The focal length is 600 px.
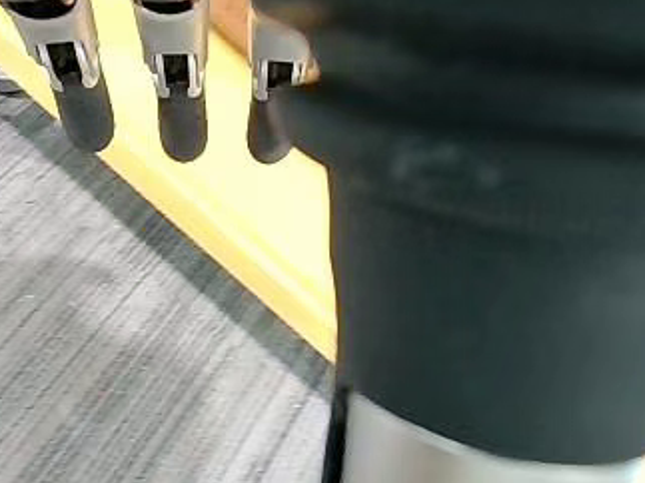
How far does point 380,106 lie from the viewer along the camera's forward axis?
0.059 m

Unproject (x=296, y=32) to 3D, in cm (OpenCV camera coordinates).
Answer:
(-0.3, -2.4, 7.0)

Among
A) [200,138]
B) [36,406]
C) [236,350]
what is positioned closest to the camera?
[200,138]

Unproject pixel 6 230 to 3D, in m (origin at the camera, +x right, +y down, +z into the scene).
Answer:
(-0.306, -0.010, 0.548)

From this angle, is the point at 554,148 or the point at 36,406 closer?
the point at 554,148

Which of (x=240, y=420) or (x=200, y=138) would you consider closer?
(x=200, y=138)

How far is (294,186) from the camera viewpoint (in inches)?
19.58

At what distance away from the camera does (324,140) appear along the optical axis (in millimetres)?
64

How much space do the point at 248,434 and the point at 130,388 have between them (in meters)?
0.128

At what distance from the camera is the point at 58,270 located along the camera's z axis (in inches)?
21.94

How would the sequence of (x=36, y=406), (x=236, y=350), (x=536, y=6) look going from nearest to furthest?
(x=536, y=6) < (x=36, y=406) < (x=236, y=350)

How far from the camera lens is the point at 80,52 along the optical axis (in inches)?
5.42

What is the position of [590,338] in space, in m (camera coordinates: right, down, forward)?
(0.023, 0.009, 0.057)

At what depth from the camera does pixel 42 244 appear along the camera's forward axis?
55.9 centimetres

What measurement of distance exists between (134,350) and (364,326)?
54.4 cm

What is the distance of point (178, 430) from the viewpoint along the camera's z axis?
56.1 centimetres

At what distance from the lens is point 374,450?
0.216ft

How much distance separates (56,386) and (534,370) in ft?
1.793

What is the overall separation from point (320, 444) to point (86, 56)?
0.553 metres

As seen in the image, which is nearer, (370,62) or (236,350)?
(370,62)

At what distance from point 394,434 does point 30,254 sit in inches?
22.29

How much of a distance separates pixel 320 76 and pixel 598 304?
0.116 feet

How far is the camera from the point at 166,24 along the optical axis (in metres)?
0.127
